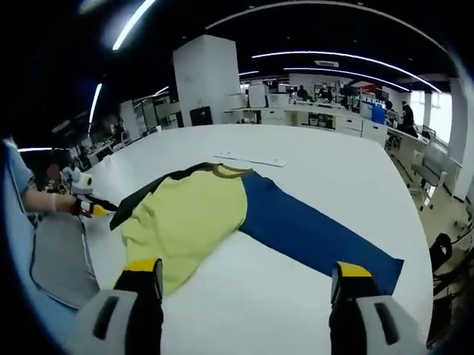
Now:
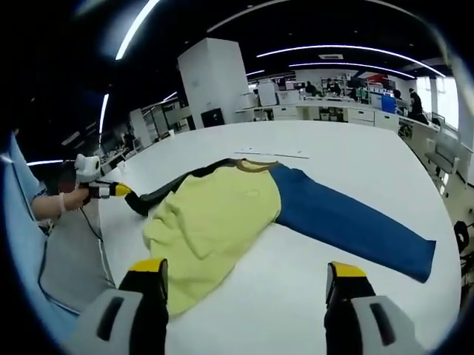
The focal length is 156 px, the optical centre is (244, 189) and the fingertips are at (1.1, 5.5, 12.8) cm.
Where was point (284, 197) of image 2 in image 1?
[251, 205]
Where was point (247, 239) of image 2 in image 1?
[211, 244]
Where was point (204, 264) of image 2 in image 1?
[172, 263]
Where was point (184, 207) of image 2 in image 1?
[159, 209]
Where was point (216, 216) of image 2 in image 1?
[187, 219]
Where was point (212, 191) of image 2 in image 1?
[186, 195]
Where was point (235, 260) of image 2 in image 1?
[198, 262]
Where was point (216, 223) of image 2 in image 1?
[186, 227]
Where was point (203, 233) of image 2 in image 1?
[174, 235]
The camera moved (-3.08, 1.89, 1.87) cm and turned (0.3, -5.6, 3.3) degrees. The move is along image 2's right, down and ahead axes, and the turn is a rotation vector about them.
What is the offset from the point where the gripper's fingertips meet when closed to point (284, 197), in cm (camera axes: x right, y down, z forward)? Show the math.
Match in image 1: (251, 205)
Lens distortion: small
Without the rotation = (251, 205) rotated by (-0.3, 5.6, -3.3) degrees = (267, 205)
Shift in x = 267 - 284 = -17 px
Pixels from centre = 267 - 244 = 23 px
Depth = (focal length * move right - pixels from centre * move ahead) / shift = (156 * (-3.08) - 23 * 1.87) / (-17) = (-480.48 - 43.01) / (-17) = -523.49 / (-17) = 30.8 cm
Right of the camera: about 8.1 cm
Down from the camera: about 1.6 cm
From the fingertips = (right, down, depth) - fingertips = (8.1, 1.6, 30.8) - (1.1, 5.5, 12.8) = (7.0, -3.9, 18.0) cm
Between the fingers? no
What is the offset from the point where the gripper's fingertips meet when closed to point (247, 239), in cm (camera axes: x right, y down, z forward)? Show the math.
Match in image 1: (211, 244)
Lens distortion: too large to triangulate
Depth by eye: about 23.0 cm
Right of the camera: about 0.5 cm
Down from the camera: about 7.8 cm
From the fingertips = (right, down, depth) - fingertips = (0.5, 7.8, 23.0) - (1.1, 5.5, 12.8) = (-0.6, 2.3, 10.2) cm
Between the fingers? no
